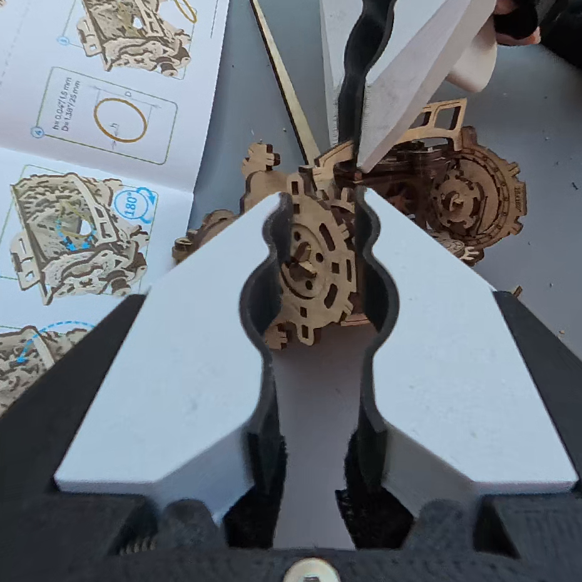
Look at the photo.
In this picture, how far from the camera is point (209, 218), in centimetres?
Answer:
Roughly 17.8 cm from the viewpoint.
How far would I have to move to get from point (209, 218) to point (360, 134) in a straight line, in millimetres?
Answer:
Somewhere around 61 mm.
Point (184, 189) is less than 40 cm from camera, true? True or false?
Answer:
true
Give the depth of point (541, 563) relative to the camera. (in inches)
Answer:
Close to 2.3 in.
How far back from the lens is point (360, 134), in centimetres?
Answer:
The camera is 14.9 cm from point (360, 134).
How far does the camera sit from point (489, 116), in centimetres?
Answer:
Around 27.5 cm.
